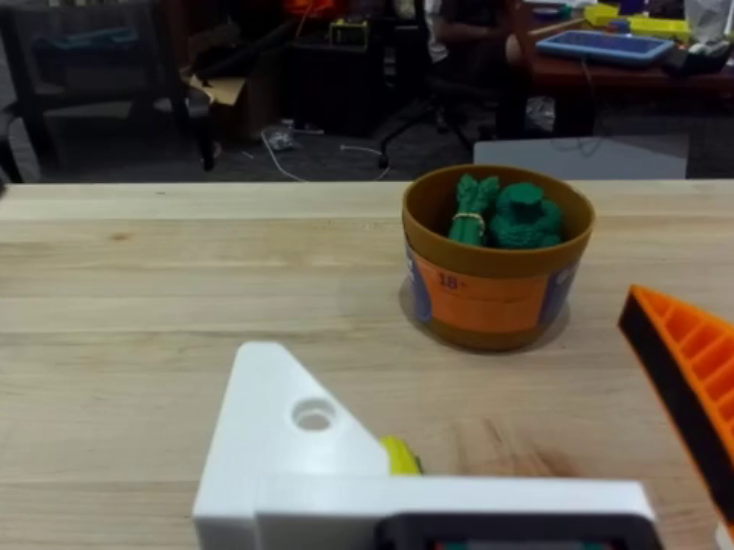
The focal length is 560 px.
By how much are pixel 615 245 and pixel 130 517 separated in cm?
47.8

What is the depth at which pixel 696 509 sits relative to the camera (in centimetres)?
31.7

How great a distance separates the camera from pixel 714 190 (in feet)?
2.119

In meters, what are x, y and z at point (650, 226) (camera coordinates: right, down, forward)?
(0.295, -0.050, 0.579)

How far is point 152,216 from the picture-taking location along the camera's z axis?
0.603m

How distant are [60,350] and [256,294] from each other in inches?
6.17

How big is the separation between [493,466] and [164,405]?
0.223 m

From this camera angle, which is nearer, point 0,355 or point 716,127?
point 0,355

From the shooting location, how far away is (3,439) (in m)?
0.361

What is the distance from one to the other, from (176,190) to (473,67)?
1.891 m

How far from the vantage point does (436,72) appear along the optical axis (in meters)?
2.413

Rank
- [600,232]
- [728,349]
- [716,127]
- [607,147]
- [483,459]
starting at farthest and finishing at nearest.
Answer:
[716,127], [607,147], [600,232], [483,459], [728,349]

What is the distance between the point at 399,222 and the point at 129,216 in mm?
292

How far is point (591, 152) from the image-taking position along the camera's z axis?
4.601 ft

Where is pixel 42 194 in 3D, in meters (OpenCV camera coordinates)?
(-0.375, -0.093, 0.646)

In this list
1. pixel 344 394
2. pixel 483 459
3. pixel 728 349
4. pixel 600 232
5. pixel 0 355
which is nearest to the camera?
pixel 728 349

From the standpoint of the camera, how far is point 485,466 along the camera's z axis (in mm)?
342

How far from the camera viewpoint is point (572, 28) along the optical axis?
5.528 ft

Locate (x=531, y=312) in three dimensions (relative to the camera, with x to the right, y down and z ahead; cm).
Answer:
(11.7, 2.7, 39.7)

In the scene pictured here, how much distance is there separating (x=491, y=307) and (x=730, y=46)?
4.679 ft

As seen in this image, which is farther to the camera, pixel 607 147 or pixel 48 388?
pixel 607 147

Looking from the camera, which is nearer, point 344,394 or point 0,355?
point 344,394

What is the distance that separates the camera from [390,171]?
270.8cm
